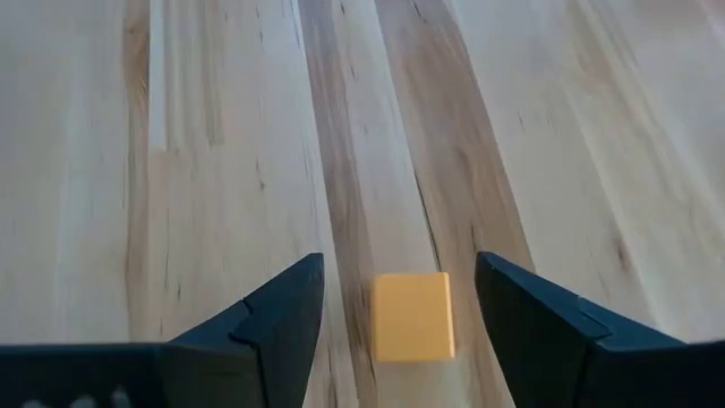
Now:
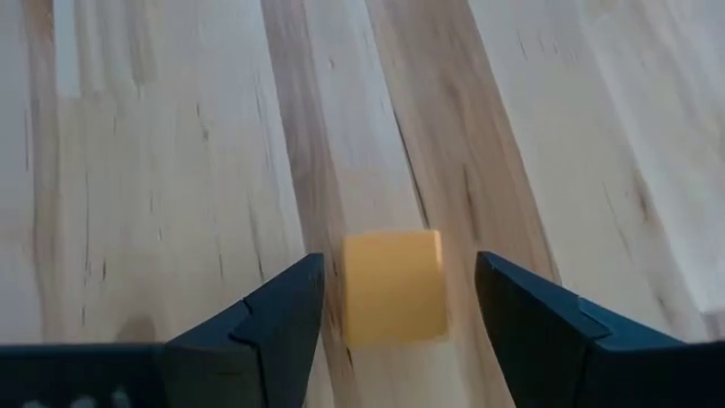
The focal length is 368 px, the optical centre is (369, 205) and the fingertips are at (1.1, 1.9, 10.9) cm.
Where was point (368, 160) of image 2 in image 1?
[393, 212]
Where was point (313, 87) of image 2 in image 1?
[349, 149]
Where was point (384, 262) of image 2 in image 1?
[405, 298]
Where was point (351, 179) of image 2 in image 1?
[379, 228]
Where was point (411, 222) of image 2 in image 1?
[427, 267]
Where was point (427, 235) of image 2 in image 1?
[439, 276]
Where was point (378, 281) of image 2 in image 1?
[400, 313]
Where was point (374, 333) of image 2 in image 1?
[394, 353]
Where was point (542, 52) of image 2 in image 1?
[537, 124]
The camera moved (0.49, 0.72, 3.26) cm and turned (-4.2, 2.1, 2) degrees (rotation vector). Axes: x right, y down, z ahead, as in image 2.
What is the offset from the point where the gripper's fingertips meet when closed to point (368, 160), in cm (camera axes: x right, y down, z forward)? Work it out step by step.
In image 1: (393, 212)
Lens distortion: small
With the camera's turn undone = (393, 212) rotated by (4.2, -2.1, -2) degrees = (379, 184)
Parallax in y = 184 - 160 = 24 px
Pixels from centre = 184 - 205 = -21 px
Depth = (focal length * move down - pixels from centre * move ahead) / parallax = (368 * 0.72 - (-21) * 3.26) / 24 = (264.96 - (-68.46)) / 24 = 333.42 / 24 = 13.9 cm
Right of the camera = (x - centre x) * depth / focal length = (368 - 369) * 13.9 / 368 = 0.0 cm
Down from the camera = (y - centre y) * depth / focal length = (160 - 205) * 13.9 / 368 = -1.7 cm
Offset = (right, down, depth) - fingertips = (0.0, -1.7, 13.9) - (1.1, 1.9, 10.9) = (-1.1, -3.6, 3.0) cm
Would the fingertips close on that exact spot? no
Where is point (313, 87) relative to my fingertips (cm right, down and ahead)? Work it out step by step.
In image 1: (349, 149)
Lens distortion: small
With the camera's turn undone = (349, 149) rotated by (4.2, -2.1, -2) degrees = (333, 122)
Parallax in y = 122 - 87 = 35 px
Pixels from centre = 122 - 205 = -83 px
Depth = (focal length * move down - pixels from centre * move ahead) / parallax = (368 * 0.72 - (-83) * 3.26) / 35 = (264.96 - (-270.58)) / 35 = 535.54 / 35 = 15.3 cm
Right of the camera = (x - centre x) * depth / focal length = (313 - 369) * 15.3 / 368 = -2.3 cm
Down from the camera = (y - centre y) * depth / focal length = (87 - 205) * 15.3 / 368 = -4.9 cm
Offset = (right, down, depth) - fingertips = (-2.3, -4.9, 15.3) - (1.1, 1.9, 10.9) = (-3.4, -6.8, 4.4) cm
Would the fingertips close on that exact spot? no
